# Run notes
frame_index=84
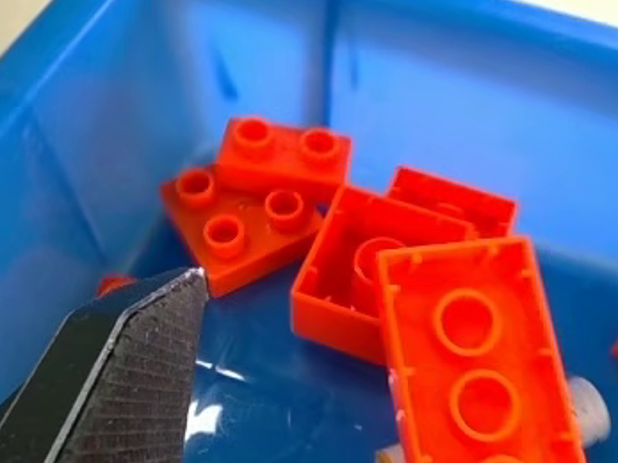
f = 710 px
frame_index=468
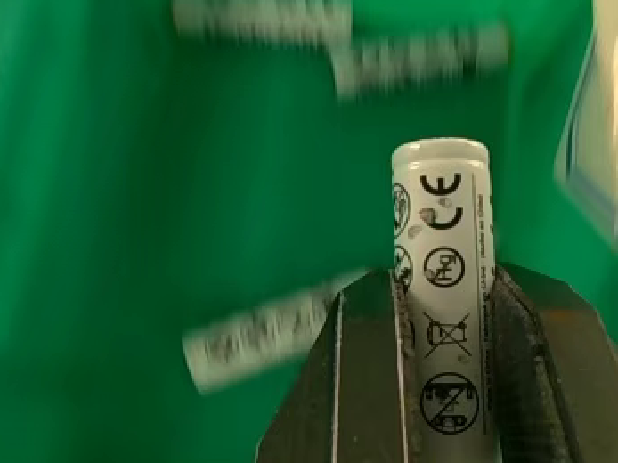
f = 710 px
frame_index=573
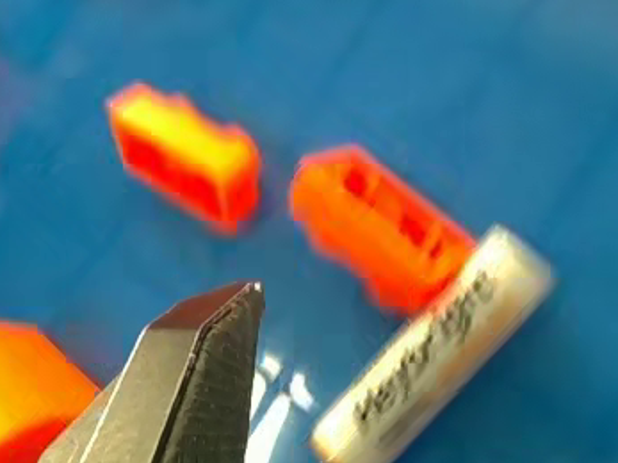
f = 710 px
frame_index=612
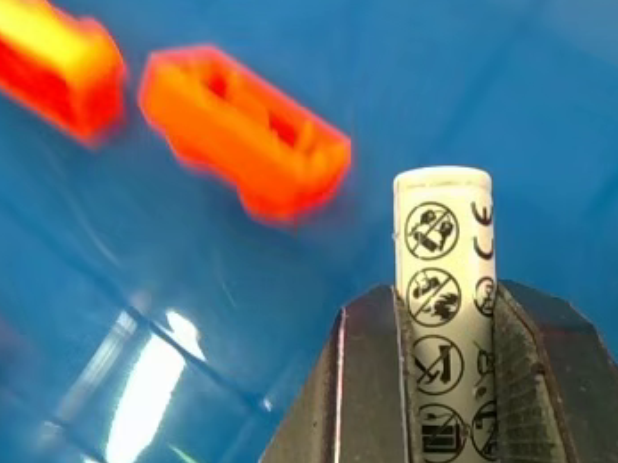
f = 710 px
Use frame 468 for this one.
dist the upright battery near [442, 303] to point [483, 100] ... 11.7 centimeters.
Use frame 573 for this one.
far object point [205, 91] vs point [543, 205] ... Point [205, 91].
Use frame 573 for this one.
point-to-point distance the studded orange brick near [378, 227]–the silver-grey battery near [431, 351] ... 2.6 centimeters.
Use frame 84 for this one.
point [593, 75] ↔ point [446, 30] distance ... 3.1 centimeters.
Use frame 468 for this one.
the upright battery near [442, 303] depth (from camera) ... 8.7 centimeters.
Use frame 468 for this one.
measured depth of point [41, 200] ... 13.1 centimeters.
